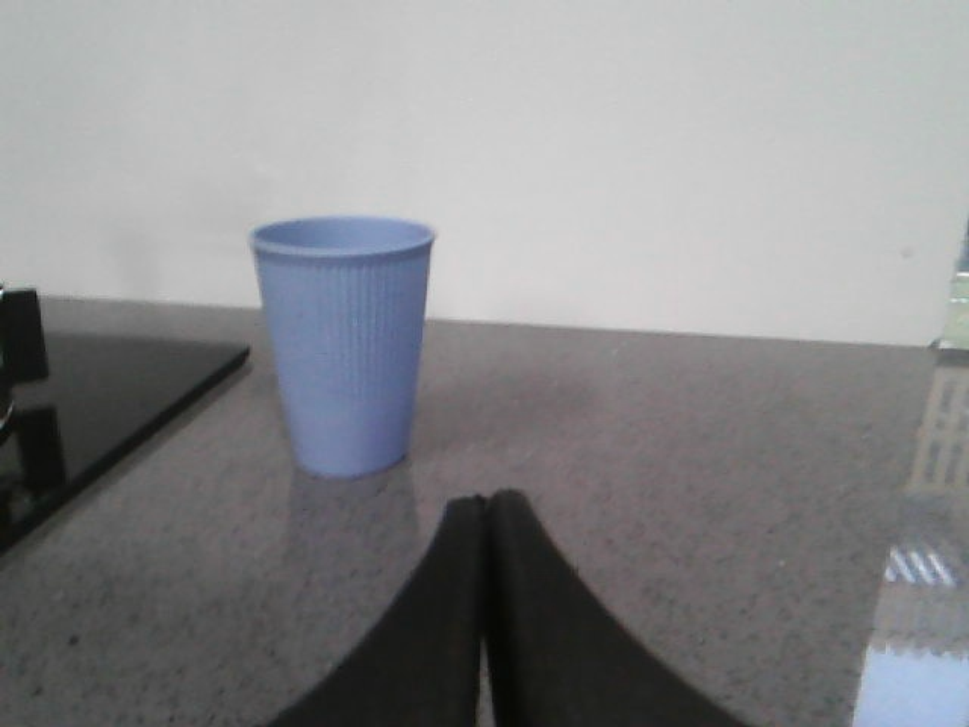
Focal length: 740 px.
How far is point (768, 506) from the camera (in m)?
0.333
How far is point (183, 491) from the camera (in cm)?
33.6
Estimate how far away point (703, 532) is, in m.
0.312
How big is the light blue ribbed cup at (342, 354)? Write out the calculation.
True size: about 13.0 cm
Edges: (342, 217), (342, 476)
Size in pixels = 476 - 217 = 259 px
